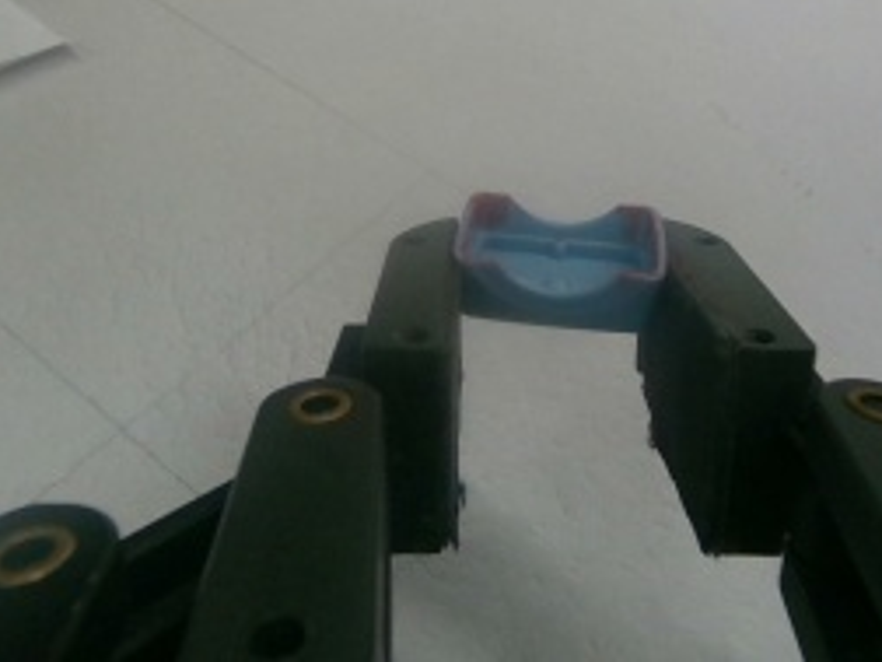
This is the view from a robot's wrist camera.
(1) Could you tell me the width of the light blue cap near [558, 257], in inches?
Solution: The real-world width of the light blue cap near [558, 257] is close to 0.4 inches.
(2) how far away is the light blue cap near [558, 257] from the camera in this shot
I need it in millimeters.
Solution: The estimated depth of the light blue cap near [558, 257] from the camera is 82 millimeters.
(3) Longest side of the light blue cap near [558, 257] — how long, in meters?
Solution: At full length, the light blue cap near [558, 257] measures close to 0.022 meters.
